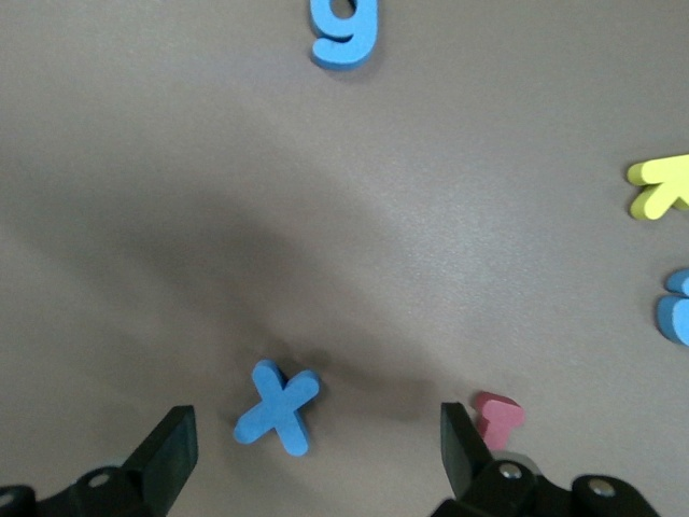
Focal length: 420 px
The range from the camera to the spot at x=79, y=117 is 0.152 m.
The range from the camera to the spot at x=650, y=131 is 0.158 m.
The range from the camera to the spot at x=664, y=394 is 0.165 m.
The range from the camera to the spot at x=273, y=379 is 0.155 m.
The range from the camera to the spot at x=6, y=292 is 0.157 m.
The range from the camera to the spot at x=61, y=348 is 0.159 m.
